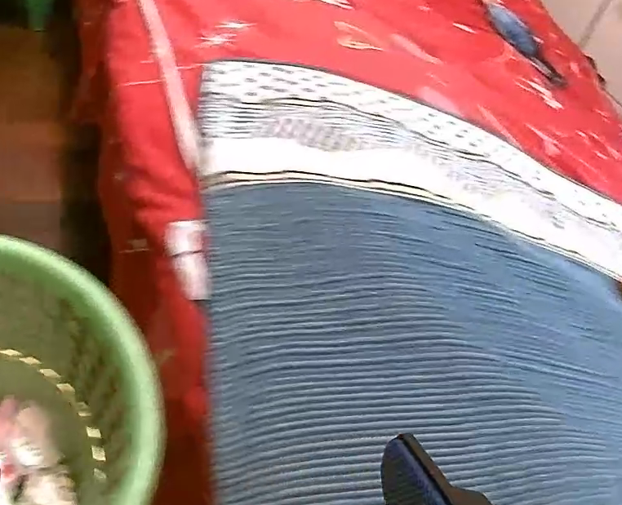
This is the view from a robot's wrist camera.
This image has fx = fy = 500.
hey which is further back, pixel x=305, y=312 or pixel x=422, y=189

pixel x=422, y=189

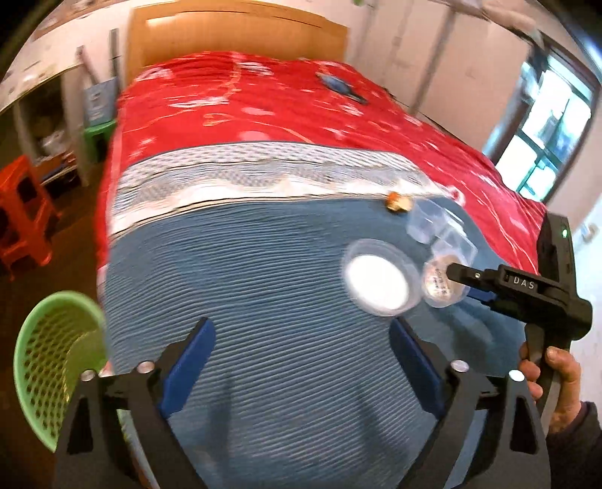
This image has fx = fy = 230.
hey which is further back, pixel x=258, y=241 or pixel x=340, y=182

pixel x=340, y=182

